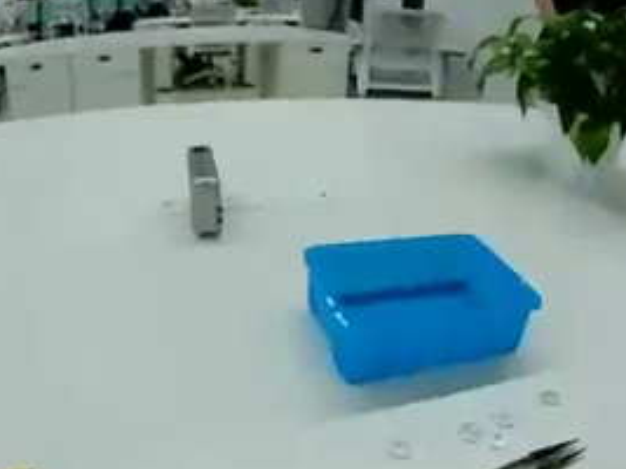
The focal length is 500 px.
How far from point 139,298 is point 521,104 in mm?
689

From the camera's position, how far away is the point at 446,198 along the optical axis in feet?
2.155

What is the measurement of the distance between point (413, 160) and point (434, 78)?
88.91 inches

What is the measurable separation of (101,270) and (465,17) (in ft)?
10.826

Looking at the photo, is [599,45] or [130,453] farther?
[599,45]

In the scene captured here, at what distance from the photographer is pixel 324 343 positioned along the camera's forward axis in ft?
1.260

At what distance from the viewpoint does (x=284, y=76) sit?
2.669m

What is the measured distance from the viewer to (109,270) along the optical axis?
457 millimetres

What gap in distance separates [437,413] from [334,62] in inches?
101.92

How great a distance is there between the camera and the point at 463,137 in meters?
0.941

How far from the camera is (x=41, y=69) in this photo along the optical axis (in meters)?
2.279

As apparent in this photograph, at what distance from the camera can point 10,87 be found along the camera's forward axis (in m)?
2.264

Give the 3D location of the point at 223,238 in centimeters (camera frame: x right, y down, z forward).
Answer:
(-9.6, 0.4, 52.9)

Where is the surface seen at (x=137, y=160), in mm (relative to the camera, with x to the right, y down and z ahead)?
(-275, -116, 736)

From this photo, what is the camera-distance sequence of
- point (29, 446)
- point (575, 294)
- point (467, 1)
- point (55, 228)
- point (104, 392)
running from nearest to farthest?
point (29, 446) → point (104, 392) → point (575, 294) → point (55, 228) → point (467, 1)

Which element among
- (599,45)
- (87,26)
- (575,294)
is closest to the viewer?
(575,294)

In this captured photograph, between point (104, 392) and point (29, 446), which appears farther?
point (104, 392)

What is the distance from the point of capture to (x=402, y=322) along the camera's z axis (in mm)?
408

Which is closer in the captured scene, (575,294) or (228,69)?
(575,294)

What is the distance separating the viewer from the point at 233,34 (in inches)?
106.32

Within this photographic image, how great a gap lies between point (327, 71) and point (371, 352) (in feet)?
8.404

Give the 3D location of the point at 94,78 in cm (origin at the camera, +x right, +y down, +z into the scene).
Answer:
(-117.2, -84.3, 238.8)

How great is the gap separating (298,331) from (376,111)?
2.576 ft
